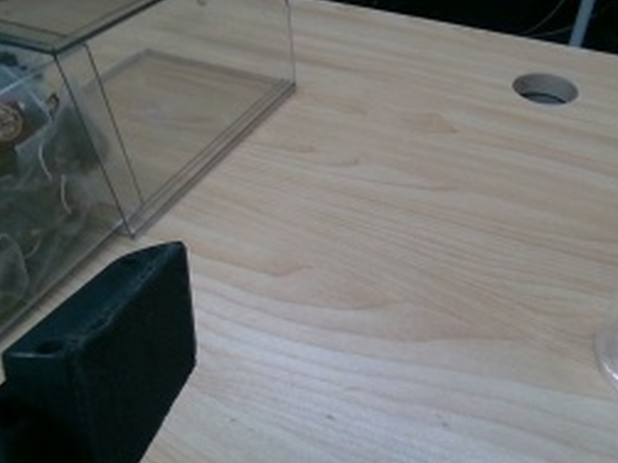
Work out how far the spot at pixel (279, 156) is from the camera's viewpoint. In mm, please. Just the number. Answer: 360
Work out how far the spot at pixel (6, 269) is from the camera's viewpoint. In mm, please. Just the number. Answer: 254
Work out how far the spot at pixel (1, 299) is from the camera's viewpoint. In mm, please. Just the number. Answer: 255
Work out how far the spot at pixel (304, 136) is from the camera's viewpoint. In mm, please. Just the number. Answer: 376
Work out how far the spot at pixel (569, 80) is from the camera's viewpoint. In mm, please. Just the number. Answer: 416
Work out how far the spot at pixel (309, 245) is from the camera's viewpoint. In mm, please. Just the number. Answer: 297
